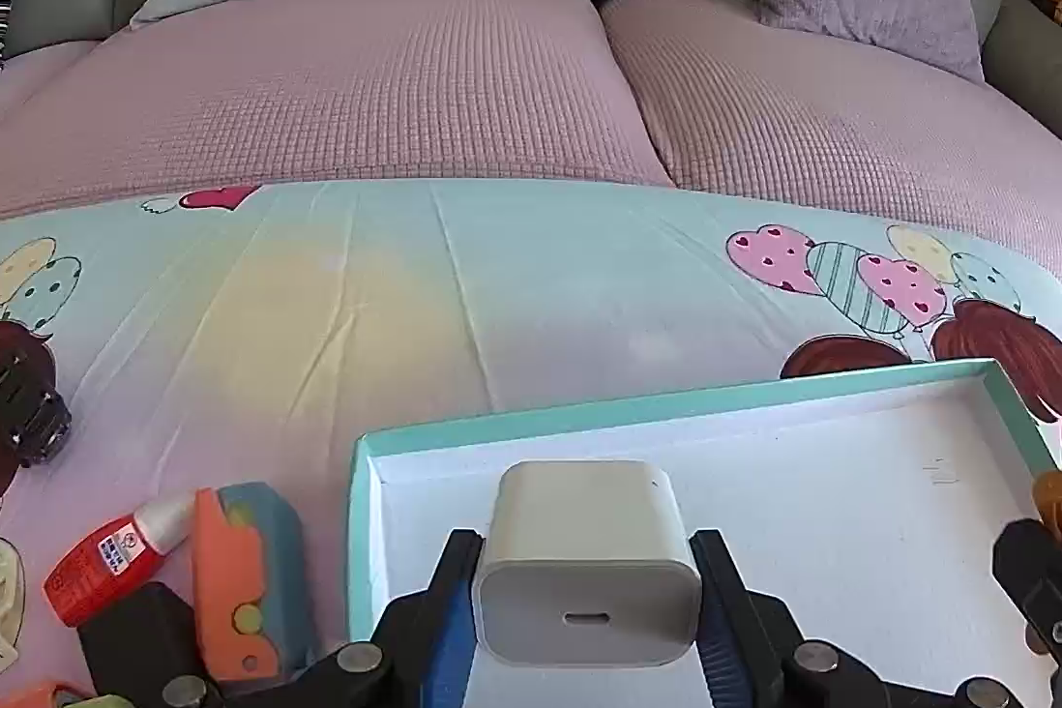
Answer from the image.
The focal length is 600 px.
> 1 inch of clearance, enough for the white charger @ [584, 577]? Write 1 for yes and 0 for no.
0
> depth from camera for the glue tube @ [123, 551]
6.2 inches
